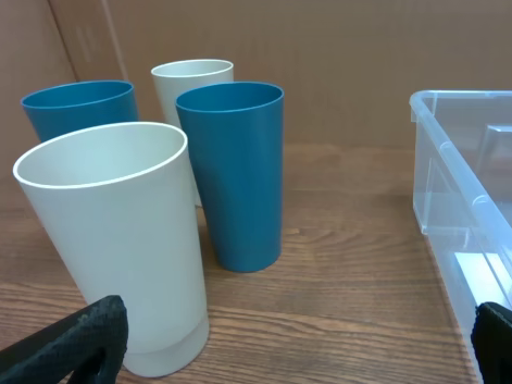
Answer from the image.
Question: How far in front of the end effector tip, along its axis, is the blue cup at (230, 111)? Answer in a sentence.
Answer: The along-axis distance from the fingertips to the blue cup at (230, 111) works out to 183 millimeters.

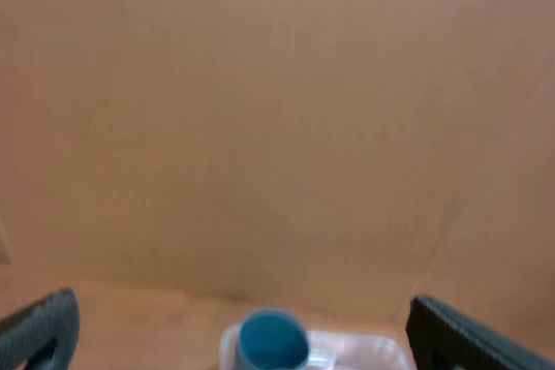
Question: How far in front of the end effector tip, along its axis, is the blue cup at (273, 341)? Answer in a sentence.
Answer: The along-axis distance from the fingertips to the blue cup at (273, 341) works out to 260 millimeters.

